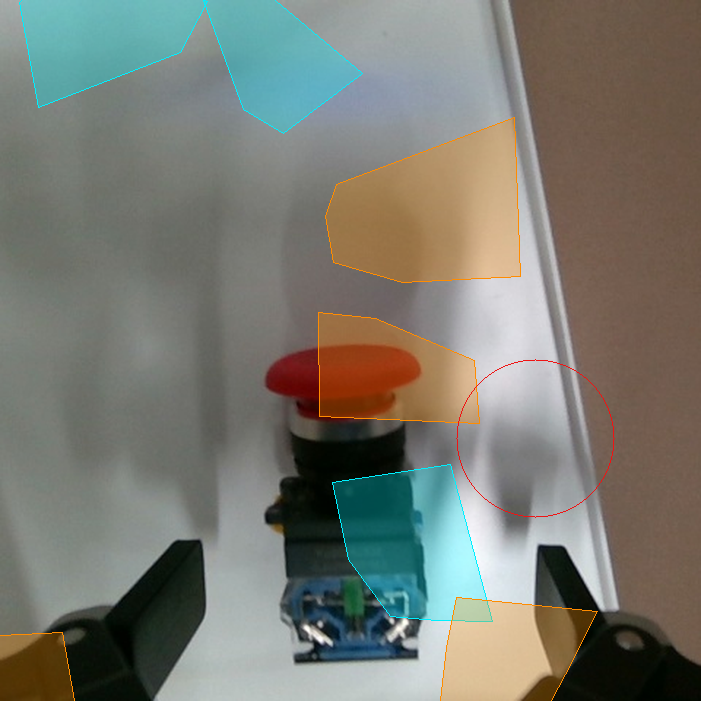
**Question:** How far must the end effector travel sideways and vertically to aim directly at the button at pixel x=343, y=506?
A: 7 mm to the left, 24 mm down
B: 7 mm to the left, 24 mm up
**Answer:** B: 7 mm to the left, 24 mm up

